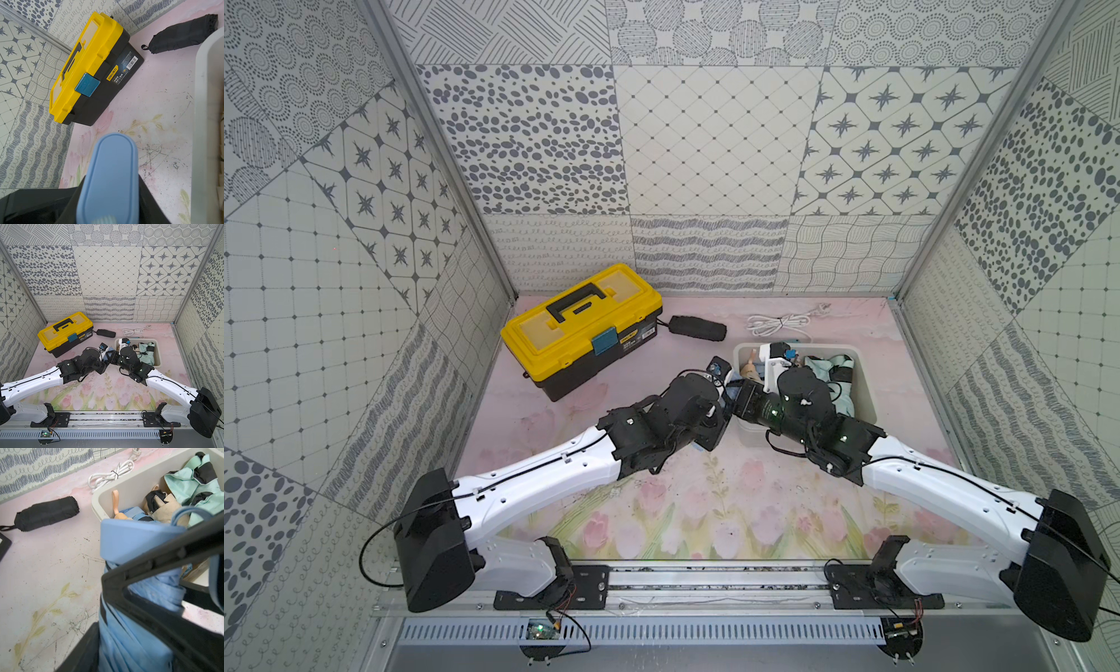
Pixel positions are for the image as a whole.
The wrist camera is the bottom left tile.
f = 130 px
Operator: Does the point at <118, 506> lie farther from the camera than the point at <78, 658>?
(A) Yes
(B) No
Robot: A
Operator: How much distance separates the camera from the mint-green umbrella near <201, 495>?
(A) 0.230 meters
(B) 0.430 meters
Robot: A
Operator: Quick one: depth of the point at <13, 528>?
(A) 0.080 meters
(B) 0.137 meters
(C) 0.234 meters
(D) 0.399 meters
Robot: D
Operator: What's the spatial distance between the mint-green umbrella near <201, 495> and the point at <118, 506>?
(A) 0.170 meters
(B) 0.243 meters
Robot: A
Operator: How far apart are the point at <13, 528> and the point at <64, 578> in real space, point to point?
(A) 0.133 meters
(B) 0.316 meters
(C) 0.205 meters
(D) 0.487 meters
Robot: C
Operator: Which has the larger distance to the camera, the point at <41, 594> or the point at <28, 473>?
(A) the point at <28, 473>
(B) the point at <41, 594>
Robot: A
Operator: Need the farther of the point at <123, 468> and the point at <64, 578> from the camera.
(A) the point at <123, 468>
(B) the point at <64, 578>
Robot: A
